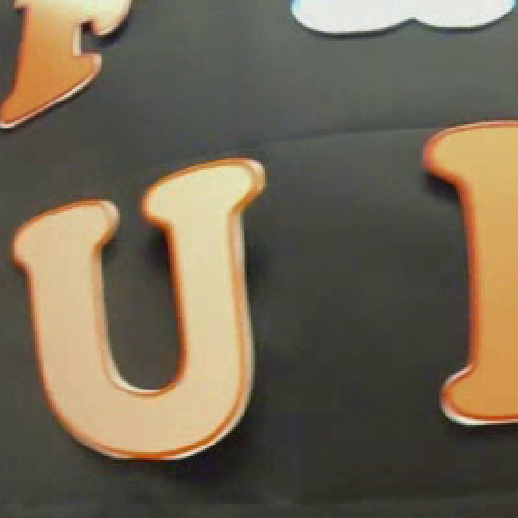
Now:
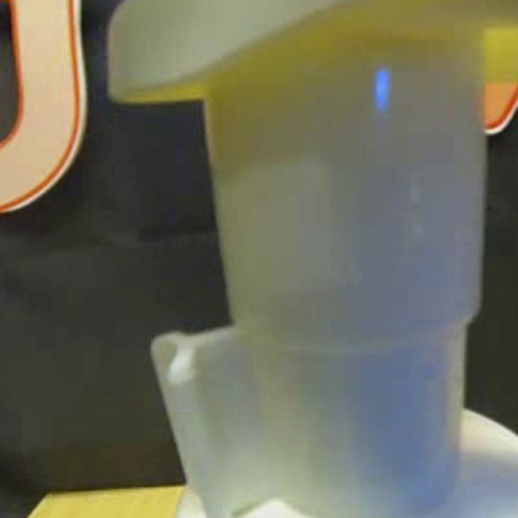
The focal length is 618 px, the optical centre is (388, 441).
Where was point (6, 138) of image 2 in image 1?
[170, 384]
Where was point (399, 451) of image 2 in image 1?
moved
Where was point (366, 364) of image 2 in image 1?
moved
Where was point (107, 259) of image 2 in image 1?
[269, 515]
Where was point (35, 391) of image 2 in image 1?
out of view
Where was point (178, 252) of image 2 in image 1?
out of view
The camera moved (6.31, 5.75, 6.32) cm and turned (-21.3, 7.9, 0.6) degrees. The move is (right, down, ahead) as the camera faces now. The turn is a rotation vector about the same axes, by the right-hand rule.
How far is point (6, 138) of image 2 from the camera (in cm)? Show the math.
In image 1: (170, 384)
Lens distortion: too large to triangulate
Depth ≈ 44.5 cm
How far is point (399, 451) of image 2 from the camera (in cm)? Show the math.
In image 1: it moved, so can't triangulate
Depth ≈ 7.1 cm
